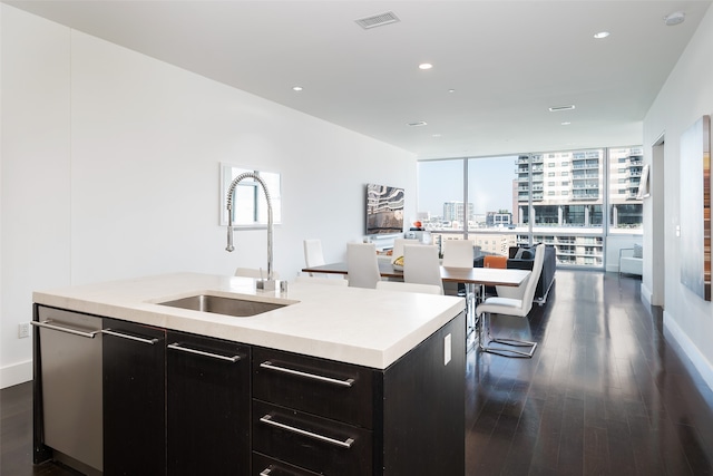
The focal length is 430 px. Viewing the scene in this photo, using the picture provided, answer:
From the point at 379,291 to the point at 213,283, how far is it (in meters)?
0.98

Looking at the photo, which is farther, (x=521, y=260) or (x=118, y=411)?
(x=521, y=260)

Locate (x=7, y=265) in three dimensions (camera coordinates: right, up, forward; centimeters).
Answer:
(-264, -21, 322)

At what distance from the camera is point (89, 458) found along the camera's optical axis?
198cm

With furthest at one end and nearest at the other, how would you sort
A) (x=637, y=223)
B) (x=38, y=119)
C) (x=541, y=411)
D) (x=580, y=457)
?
(x=637, y=223)
(x=38, y=119)
(x=541, y=411)
(x=580, y=457)

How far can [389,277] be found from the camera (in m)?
4.57

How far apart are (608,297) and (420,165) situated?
6180 mm

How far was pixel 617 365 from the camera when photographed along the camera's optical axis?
3678 millimetres

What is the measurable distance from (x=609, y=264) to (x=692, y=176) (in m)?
7.23

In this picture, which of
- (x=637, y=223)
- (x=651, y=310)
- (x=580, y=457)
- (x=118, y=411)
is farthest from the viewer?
(x=637, y=223)

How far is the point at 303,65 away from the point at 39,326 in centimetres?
340

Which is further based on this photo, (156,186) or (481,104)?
(481,104)

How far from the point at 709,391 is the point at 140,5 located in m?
5.07

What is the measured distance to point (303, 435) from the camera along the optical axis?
4.40 ft

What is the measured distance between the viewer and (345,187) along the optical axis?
25.3 feet

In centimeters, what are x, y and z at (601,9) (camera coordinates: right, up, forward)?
(187, 175, 326)

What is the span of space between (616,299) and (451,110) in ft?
12.8

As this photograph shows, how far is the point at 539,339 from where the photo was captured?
4496 mm

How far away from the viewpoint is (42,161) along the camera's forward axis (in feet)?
11.2

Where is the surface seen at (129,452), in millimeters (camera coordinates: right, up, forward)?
(-960, -906, 1807)

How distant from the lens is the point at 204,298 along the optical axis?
7.49 feet

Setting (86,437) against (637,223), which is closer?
(86,437)

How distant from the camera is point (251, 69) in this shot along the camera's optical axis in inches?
181
